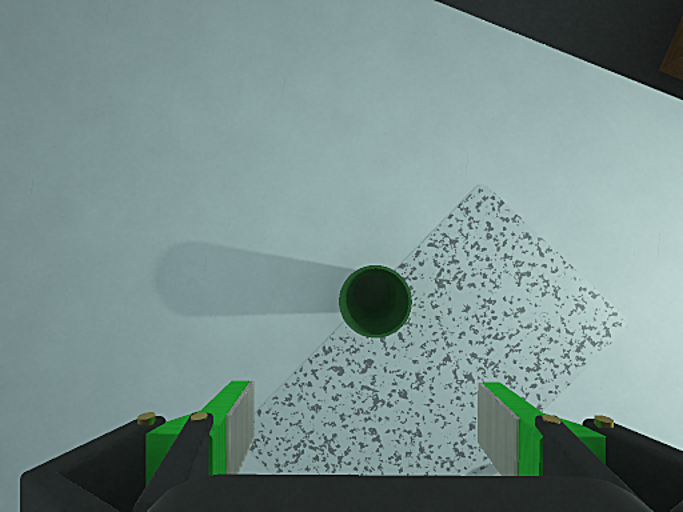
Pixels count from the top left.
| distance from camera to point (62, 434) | 428 mm |
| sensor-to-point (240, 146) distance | 424 mm |
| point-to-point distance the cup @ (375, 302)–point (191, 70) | 367 mm |
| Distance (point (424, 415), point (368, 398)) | 70 mm |
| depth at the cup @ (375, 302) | 411 mm |
